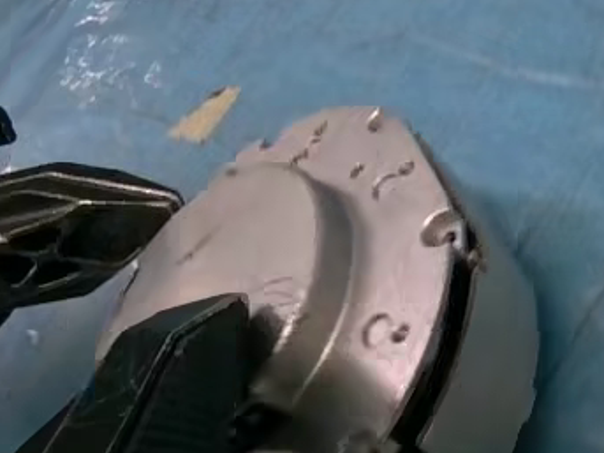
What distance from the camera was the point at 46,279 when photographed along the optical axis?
0.551 feet

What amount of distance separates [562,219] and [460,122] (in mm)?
45

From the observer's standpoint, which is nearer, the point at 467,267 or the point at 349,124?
the point at 467,267

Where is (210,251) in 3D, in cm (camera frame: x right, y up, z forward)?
(-1.6, -0.5, 12.8)

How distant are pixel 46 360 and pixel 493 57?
17.4 centimetres

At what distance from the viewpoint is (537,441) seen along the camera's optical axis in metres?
0.124

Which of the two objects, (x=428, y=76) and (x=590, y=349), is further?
(x=428, y=76)

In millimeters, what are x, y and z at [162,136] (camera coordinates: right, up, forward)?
(-52, 34, 274)

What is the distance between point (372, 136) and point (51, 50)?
320 millimetres

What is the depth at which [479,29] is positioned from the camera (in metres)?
0.192

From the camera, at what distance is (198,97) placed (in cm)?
27.3

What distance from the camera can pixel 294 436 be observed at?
0.105m

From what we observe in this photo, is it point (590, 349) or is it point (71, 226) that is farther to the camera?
point (71, 226)

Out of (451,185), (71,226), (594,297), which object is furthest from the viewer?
(71,226)

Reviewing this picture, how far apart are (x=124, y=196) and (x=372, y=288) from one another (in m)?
0.072

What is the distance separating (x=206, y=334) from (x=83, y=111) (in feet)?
0.884

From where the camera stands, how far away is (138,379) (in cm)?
7.4

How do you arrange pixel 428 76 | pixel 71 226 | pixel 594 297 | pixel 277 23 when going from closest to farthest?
pixel 594 297 < pixel 71 226 < pixel 428 76 < pixel 277 23

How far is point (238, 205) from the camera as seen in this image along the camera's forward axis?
130 mm

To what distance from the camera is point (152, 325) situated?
0.087 metres

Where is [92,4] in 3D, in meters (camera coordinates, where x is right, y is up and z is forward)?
(-0.114, 0.122, 0.403)

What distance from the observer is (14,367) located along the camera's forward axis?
0.255m

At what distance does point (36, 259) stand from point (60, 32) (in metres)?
0.284
